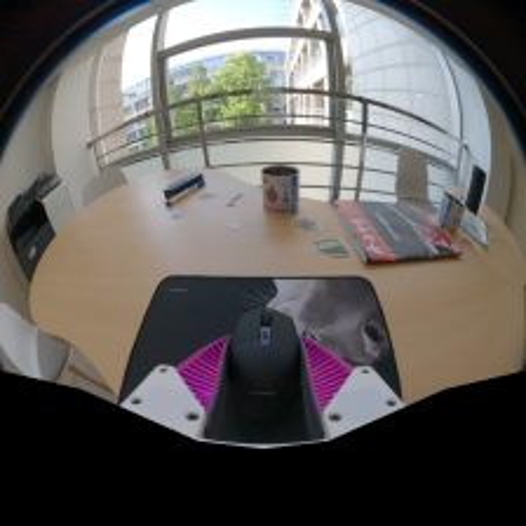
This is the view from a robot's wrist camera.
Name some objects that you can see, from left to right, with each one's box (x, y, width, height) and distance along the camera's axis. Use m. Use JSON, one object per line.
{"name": "black mouse pad", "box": [120, 277, 282, 125], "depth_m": 0.222}
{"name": "pen cup", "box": [261, 164, 37, 52], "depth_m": 0.354}
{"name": "small sticker", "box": [291, 218, 31, 12], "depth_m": 0.373}
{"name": "small sticker", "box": [312, 237, 40, 19], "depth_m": 0.324}
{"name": "red and black magazine", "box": [331, 200, 132, 63], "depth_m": 0.339}
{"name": "white chair", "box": [394, 148, 43, 66], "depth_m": 1.036}

